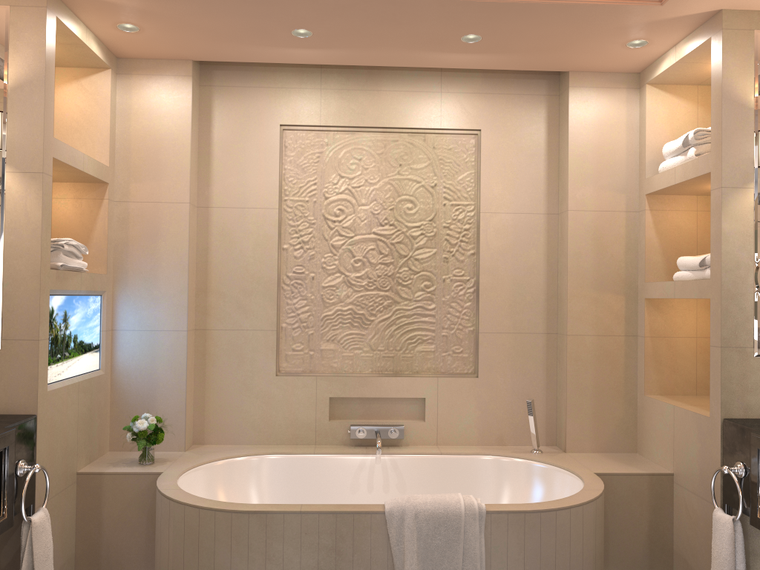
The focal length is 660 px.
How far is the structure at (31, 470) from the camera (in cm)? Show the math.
Opposite edges: (18, 462), (27, 520)
True span ~ 21.2 cm
Span in the image = sqrt((27 - 18)**2 + (520 - 462)**2) = 59 px
Distance from the camera = focal length * true span / span in the image = 660 * 21.2 / 59 = 237.2 cm
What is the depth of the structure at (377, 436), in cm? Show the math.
Opposite edges: (350, 437), (403, 437)
True span ~ 27.2 cm
Span in the image = 403 - 350 = 53 px
Distance from the camera = focal length * true span / span in the image = 660 * 27.2 / 53 = 338.7 cm
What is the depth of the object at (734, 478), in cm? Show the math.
Opposite edges: (728, 466), (735, 520)
True span ~ 20.5 cm
Span in the image = sqrt((735 - 728)**2 + (520 - 466)**2) = 54 px
Distance from the camera = focal length * true span / span in the image = 660 * 20.5 / 54 = 250.6 cm
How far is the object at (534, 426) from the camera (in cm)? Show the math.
Opposite edges: (531, 399), (537, 453)
True span ~ 27.7 cm
Span in the image = sqrt((537 - 531)**2 + (453 - 399)**2) = 54 px
Distance from the camera = focal length * true span / span in the image = 660 * 27.7 / 54 = 338.6 cm
